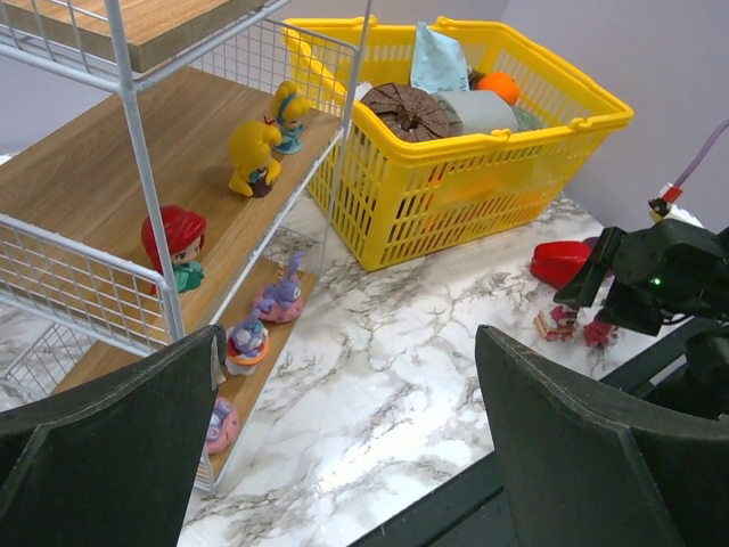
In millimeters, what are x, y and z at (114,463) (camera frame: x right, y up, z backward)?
(-49, -35, -85)

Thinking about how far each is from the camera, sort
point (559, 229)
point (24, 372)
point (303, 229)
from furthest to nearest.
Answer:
1. point (559, 229)
2. point (303, 229)
3. point (24, 372)

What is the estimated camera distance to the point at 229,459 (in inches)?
17.72

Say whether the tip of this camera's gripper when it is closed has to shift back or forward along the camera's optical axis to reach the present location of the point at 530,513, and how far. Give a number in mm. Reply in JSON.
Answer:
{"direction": "back", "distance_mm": 48}

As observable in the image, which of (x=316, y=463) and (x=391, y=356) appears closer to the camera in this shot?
(x=316, y=463)

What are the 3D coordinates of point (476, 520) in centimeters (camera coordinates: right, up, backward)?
(11.5, -25.4, -46.5)

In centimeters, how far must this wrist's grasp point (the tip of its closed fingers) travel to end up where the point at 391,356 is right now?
43.4

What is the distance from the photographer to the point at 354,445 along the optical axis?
1.607 ft

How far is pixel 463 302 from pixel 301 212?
28.8 cm

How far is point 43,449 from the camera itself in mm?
67

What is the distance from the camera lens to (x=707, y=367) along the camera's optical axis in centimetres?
52.2

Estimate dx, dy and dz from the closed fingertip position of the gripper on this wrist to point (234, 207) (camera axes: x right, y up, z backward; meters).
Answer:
(-0.093, 0.072, -0.182)

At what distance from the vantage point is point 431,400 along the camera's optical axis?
1.789 feet

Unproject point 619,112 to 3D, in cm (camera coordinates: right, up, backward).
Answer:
(37.9, 25.1, -66.6)

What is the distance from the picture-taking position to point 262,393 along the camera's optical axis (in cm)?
50.6

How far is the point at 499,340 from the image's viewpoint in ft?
0.413

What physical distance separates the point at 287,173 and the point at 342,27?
0.390 m

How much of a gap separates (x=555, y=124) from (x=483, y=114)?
0.803 ft

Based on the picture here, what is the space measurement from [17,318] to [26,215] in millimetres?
288

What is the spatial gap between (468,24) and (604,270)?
0.493 metres

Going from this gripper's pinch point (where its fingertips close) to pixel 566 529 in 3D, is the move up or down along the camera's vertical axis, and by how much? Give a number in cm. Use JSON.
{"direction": "down", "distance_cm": 2.9}

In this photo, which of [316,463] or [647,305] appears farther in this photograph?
[647,305]

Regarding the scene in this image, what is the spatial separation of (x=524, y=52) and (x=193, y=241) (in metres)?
0.742

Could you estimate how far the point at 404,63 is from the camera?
74.0cm

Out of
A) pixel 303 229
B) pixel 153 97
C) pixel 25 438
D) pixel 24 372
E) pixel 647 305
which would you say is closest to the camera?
pixel 25 438

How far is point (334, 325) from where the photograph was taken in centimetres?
58.8

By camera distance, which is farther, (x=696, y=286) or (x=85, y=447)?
(x=696, y=286)
